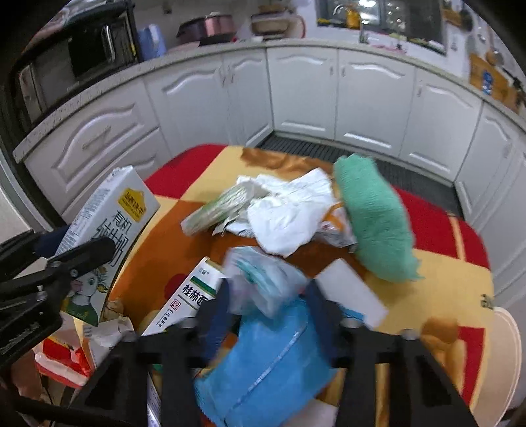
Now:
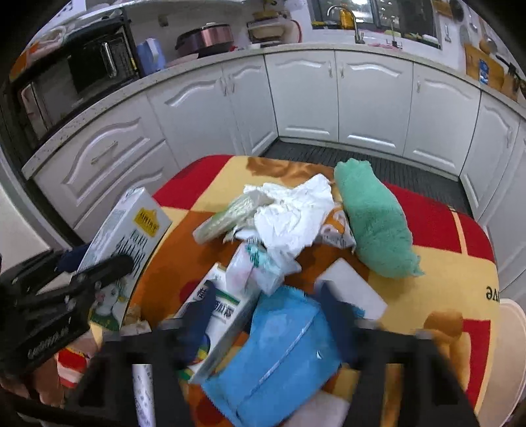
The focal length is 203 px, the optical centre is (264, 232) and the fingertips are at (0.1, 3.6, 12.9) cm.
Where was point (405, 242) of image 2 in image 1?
[406, 245]
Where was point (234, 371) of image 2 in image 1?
[222, 376]
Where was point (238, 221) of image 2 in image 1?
[230, 213]
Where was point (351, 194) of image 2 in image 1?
[352, 191]
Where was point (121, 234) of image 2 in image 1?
[104, 216]
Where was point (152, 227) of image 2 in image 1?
[137, 211]
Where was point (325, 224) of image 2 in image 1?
[324, 221]
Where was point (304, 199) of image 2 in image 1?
[301, 194]
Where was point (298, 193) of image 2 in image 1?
[294, 186]
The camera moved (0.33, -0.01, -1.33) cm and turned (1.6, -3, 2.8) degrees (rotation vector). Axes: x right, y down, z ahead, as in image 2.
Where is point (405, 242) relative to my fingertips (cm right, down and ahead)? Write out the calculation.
Match in image 1: (406, 245)
Lens distortion: too large to triangulate
Depth ≈ 14.1 cm
Right of the camera ≈ 11.9 cm
Down from the camera ≈ 0.8 cm
From the fingertips = (right, down, depth) − fingertips = (11.9, 0.8, 14.1) − (0.1, 3.6, 12.9) = (11.8, -2.8, 1.2) cm
Between the fingers? no
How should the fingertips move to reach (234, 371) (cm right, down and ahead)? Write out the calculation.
Match in image 1: (222, 376)
Lens distortion: too large to triangulate
Depth ≈ 11.7 cm
Right of the camera ≈ -2.1 cm
Down from the camera ≈ 9.7 cm
From the fingertips = (right, down, depth) − fingertips = (-2.1, 9.7, 11.7) − (0.1, 3.6, 12.9) = (-2.2, 6.1, -1.2) cm
Between the fingers? no
